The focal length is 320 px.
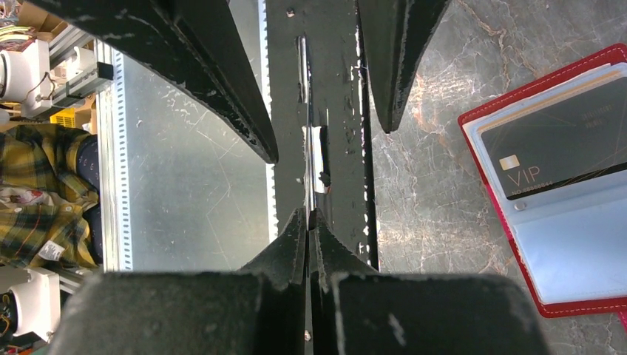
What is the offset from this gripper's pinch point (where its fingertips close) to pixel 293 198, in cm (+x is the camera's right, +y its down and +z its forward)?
(-1.9, 0.5, 20.4)

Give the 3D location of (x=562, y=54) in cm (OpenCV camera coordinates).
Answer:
(17.2, -8.6, 21.8)

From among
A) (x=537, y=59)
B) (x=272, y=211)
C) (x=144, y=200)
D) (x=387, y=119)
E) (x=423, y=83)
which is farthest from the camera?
(x=144, y=200)

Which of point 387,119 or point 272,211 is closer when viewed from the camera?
point 387,119

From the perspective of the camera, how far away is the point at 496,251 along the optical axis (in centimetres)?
24.4

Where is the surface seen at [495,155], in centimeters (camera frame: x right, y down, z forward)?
(13.5, -1.7, 23.3)

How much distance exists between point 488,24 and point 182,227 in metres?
0.45

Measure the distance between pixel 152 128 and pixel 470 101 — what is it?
470 millimetres

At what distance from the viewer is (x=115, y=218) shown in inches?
23.81

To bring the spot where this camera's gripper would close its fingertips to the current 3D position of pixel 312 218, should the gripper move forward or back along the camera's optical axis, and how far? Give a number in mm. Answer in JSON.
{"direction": "back", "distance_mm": 20}

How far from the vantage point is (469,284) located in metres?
0.03

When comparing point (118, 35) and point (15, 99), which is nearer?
point (118, 35)

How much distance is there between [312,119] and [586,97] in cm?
22.2

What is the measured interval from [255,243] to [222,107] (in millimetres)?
318

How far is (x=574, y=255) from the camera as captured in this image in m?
0.21

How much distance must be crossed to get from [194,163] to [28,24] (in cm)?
288.9

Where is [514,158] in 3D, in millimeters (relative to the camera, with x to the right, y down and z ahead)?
(144, -14, 226)

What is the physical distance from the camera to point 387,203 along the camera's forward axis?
29.4 cm

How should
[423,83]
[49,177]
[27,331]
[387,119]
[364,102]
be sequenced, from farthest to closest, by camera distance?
[49,177], [27,331], [364,102], [423,83], [387,119]

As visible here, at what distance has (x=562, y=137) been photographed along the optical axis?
210 millimetres

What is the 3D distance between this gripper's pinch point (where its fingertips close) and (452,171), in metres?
0.16

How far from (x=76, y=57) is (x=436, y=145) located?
74.4 centimetres

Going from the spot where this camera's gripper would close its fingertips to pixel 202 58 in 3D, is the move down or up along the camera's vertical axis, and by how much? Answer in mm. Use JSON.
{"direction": "up", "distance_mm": 45}

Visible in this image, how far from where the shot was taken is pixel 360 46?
307mm

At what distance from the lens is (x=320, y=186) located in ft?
1.10

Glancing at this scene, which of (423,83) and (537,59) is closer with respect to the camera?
(537,59)

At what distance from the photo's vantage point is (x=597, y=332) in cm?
21.2
